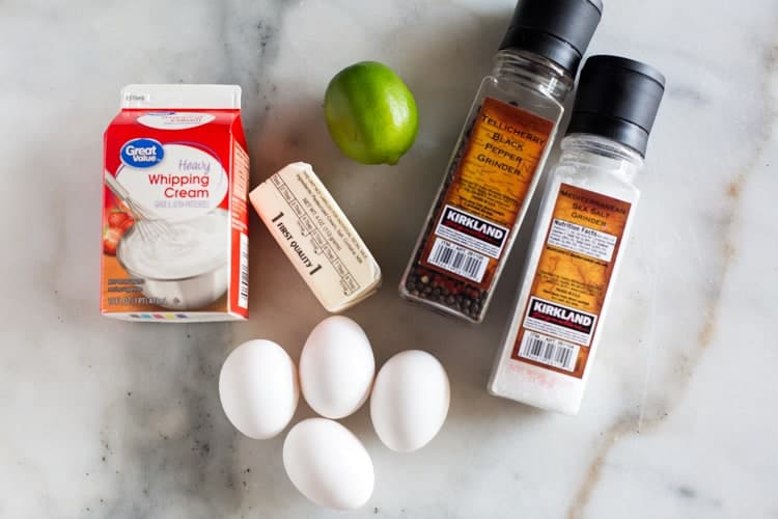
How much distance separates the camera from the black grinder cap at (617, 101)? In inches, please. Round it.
Approx. 23 inches.
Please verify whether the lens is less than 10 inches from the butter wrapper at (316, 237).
No.
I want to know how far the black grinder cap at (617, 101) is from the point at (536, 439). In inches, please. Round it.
Approx. 8 inches.
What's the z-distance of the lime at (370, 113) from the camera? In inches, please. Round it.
Approx. 23 inches.
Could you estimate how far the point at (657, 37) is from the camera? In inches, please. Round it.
Approx. 26 inches.
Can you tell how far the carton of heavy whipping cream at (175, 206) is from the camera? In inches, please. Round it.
Approx. 23 inches.
